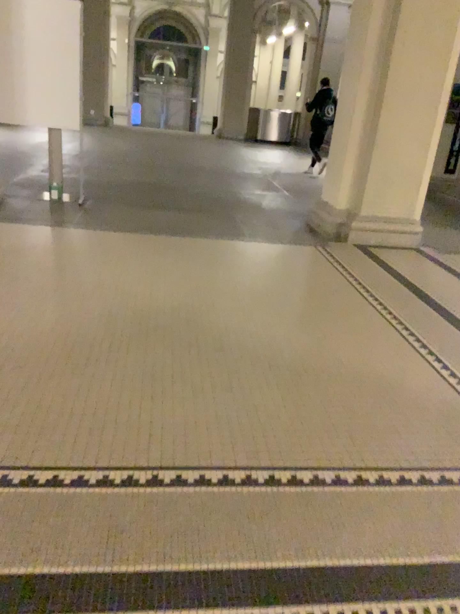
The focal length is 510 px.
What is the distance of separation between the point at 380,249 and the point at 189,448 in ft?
11.9

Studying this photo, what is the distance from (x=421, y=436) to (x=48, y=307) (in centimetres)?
204

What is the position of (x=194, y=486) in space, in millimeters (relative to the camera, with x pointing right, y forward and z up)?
(-116, 1700, -616)

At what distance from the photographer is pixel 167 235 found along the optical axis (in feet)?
15.0

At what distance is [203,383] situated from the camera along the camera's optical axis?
91.5 inches

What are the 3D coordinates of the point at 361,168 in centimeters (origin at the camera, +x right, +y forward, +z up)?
(129, 498, 128)

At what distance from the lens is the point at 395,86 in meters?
4.67

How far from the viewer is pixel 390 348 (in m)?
2.88

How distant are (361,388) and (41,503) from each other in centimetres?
149

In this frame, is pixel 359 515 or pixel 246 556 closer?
pixel 246 556

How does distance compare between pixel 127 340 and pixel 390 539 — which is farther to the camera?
pixel 127 340

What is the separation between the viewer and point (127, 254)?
392 cm

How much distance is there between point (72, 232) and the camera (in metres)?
4.34

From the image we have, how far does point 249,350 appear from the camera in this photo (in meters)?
2.68

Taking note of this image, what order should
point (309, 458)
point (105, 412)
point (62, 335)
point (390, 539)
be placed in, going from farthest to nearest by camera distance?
point (62, 335) → point (105, 412) → point (309, 458) → point (390, 539)

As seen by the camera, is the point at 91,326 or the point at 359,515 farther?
the point at 91,326

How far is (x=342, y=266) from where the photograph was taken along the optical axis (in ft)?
14.2

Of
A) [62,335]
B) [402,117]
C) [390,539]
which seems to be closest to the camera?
[390,539]

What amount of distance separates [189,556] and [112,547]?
217 millimetres

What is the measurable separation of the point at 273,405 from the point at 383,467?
1.71 ft

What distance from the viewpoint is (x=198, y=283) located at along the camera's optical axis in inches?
139

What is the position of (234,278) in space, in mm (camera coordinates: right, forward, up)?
(41, 3691, 158)

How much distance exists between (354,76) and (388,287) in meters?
2.24
